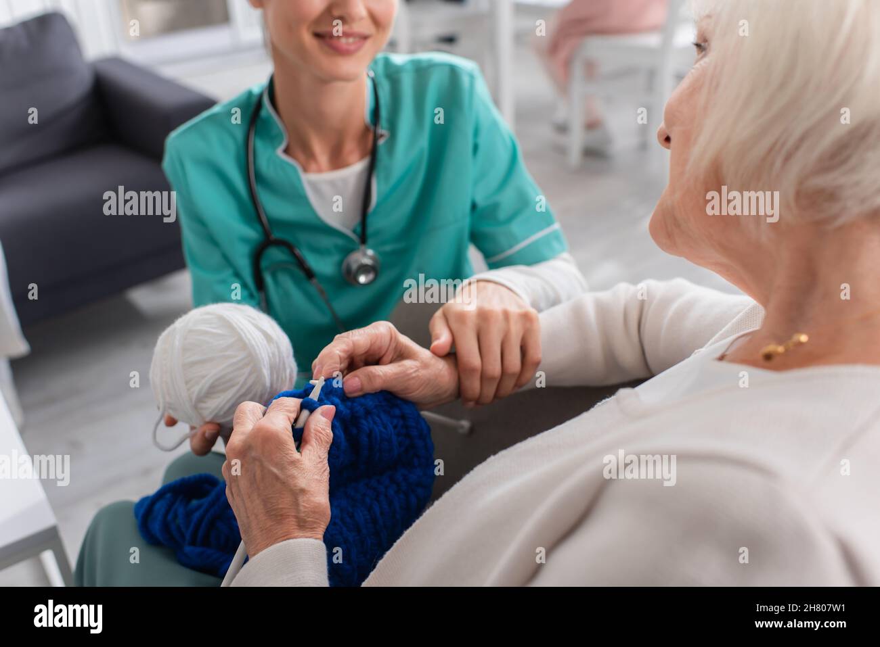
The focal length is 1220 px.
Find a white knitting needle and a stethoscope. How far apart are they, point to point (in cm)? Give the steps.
White knitting needle: at (298, 424), depth ~ 98.5 cm
Stethoscope: at (353, 263), depth ~ 130.9 cm
Gap across the image ~ 14.8 cm
Depth gap = 130.9 - 98.5 = 32.4 cm
Straight-line distance = sqrt(gap across the image**2 + depth gap**2) = sqrt(14.8**2 + 32.4**2) = 35.6 cm
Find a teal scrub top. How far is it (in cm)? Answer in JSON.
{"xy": [405, 218], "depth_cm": 134.9}
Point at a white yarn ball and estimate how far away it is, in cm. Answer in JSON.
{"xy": [220, 363], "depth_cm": 105.1}
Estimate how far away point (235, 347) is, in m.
1.055
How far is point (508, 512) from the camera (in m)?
0.910
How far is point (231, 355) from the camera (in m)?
1.053
